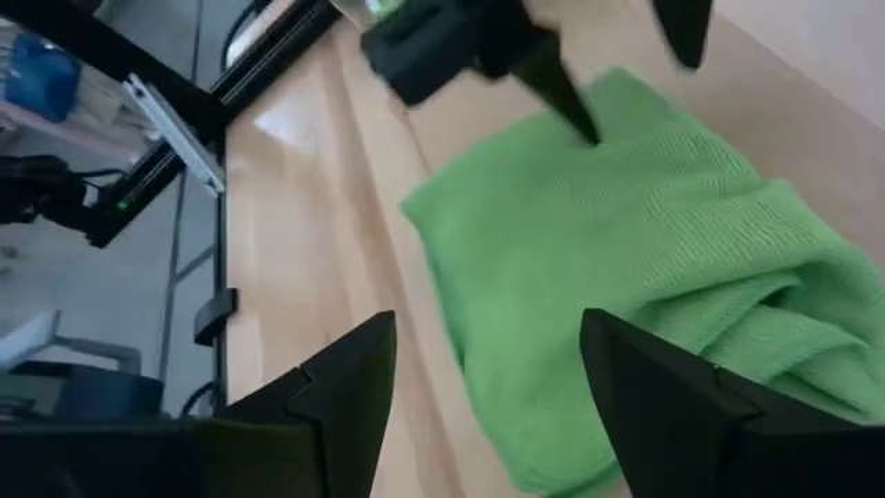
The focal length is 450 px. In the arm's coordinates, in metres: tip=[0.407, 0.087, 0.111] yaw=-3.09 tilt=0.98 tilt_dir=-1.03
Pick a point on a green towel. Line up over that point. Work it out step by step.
Green towel: pixel (671, 269)
Spot straight below the gripper: (625, 393)
Offset right in the picture ≈ 0.032 m
Offset up in the picture ≈ 0.041 m
Picture right, in the arm's axes = (cos(yaw), sin(yaw)) = (cos(-3.09), sin(-3.09)) = (-0.999, -0.052)
Picture up, in the arm's axes = (-sin(yaw), cos(yaw)) = (0.052, -0.999)
Move = offset right · picture right + offset up · picture up = 0.032 · (-0.999, -0.052) + 0.041 · (0.052, -0.999) = (-0.030, -0.043) m
Target = tip + move = (0.407, 0.087) + (-0.030, -0.043) = (0.377, 0.044) m
Distance to move = √((-0.030)² + (-0.043)²) = 0.052 m
Lined up before the move (within 0.02 m)? 0.052 ≥ 0.02, so no
